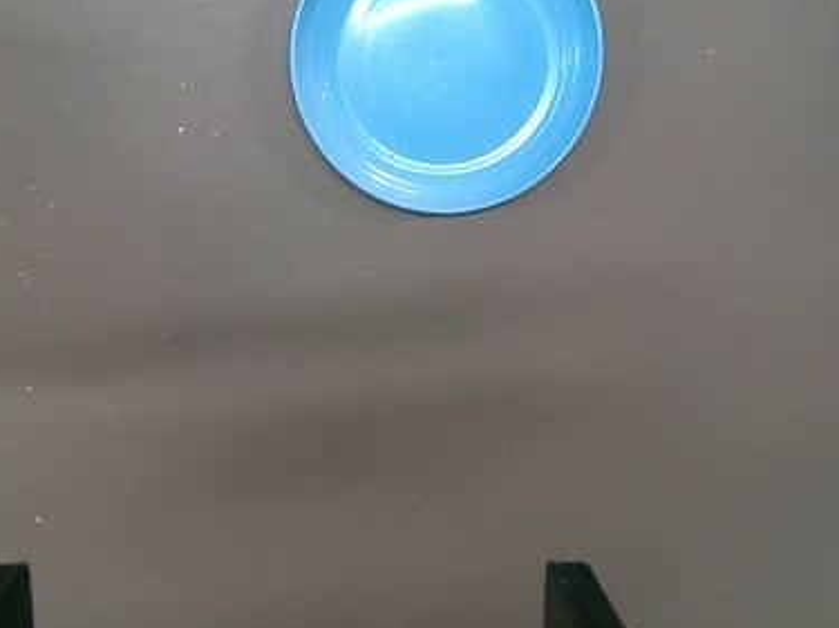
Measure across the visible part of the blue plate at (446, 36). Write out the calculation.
Physical span ≈ 19.7 cm
Edges: (291, 54), (600, 54)
Span in pixels = 600 − 291 = 309 px
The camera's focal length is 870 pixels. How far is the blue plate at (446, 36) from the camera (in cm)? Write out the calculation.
Distance = focal length × physical span ÷ span in pixels = 870 × 19.7 ÷ 309 = 55.5 cm
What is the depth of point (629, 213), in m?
0.589
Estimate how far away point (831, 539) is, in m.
0.632
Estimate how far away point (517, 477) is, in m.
0.623
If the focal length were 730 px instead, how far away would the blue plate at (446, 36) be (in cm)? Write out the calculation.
Distance = focal length × physical span ÷ span in pixels = 730 × 19.7 ÷ 309 = 46.5 cm
